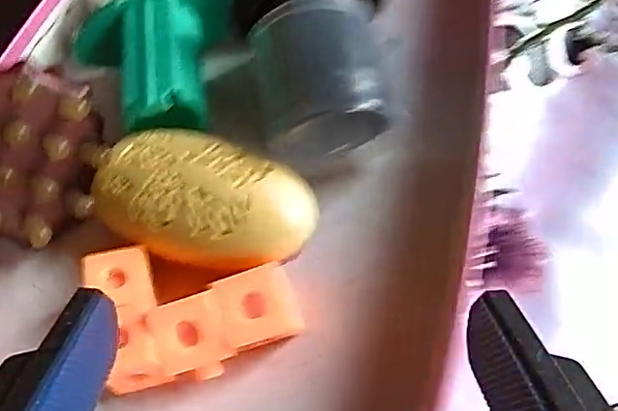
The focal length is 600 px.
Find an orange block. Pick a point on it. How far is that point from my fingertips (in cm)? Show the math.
Where the fingertips would meet: at (295, 301), depth ≈ 12.9 cm
Orange block: at (259, 309), depth ≈ 15.6 cm
Ahead = object depth − fingertip depth = 15.6 − 12.9 = 2.7 cm
Right of the fingertips ≈ -1.0 cm
Down from the fingertips ≈ 1.0 cm
Total distance = √(ahead² + right² + down²) = √(2.7² + (-1.0)² + 1.0²) = 3.0 cm
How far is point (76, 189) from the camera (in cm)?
19.0
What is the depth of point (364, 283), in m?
0.18
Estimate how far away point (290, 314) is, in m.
0.16
